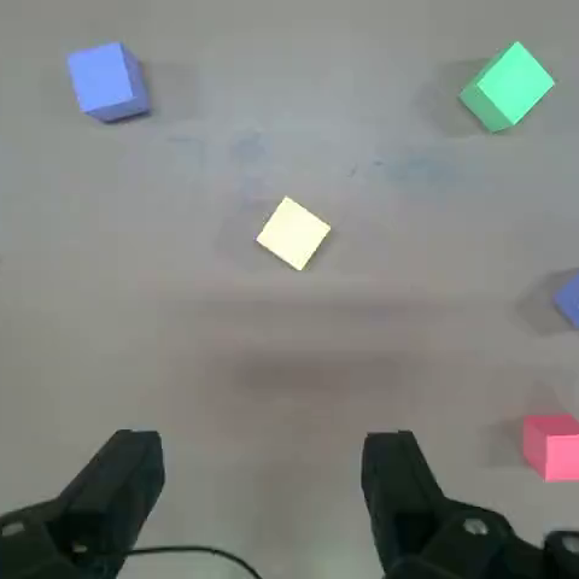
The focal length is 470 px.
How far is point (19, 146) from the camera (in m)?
0.563
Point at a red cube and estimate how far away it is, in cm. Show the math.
Pixel: (559, 445)
Edge pixels: (559, 415), (559, 479)
Size in pixels = 479 − 415 = 64 px
Real size ≈ 8.1 cm
Depth = focal length × real size ÷ size in pixels = 470 × 8.1 ÷ 64 = 59.5 cm
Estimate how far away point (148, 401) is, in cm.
62.1
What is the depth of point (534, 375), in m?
0.618
